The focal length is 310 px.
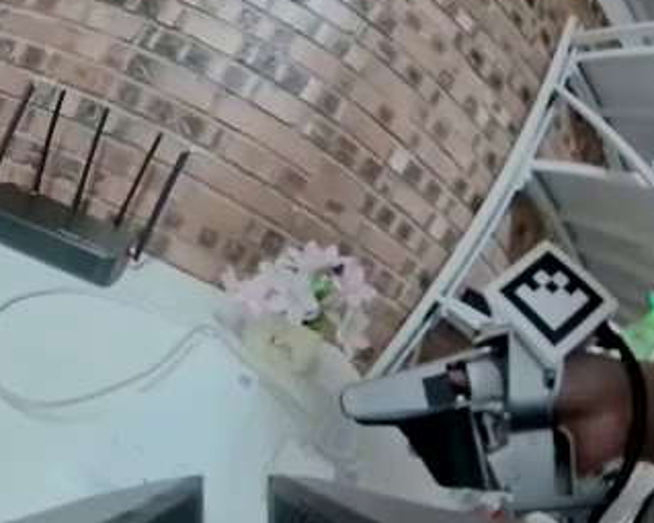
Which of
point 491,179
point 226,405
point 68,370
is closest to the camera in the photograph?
point 68,370

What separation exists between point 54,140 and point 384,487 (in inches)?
31.20

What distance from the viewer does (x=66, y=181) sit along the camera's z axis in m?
0.465

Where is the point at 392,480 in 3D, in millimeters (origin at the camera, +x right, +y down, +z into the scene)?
(102, 272, 349)

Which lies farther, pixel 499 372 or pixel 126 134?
pixel 126 134

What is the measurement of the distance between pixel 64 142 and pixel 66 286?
369 millimetres

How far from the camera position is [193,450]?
19.5 cm

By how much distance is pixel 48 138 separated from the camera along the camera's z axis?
0.380 metres

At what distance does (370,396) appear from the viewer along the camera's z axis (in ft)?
0.707

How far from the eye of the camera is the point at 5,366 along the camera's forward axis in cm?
13.3

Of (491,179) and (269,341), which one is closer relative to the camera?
(269,341)

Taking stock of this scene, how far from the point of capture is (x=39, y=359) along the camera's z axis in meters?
0.163

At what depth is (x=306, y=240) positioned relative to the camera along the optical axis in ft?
2.261

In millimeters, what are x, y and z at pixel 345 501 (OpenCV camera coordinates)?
(10, 66, 73)

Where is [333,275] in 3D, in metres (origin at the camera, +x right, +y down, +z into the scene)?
(0.009, 0.019, 0.436)

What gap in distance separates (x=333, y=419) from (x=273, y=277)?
0.702 ft

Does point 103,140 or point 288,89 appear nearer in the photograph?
point 103,140

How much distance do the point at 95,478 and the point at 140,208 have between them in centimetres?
53.7

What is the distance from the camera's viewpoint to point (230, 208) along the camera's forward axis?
0.610 meters

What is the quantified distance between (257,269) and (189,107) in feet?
1.167

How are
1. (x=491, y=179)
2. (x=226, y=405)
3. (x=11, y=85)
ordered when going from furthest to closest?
1. (x=491, y=179)
2. (x=11, y=85)
3. (x=226, y=405)

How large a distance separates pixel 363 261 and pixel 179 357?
0.526 m

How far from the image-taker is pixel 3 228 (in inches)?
9.85
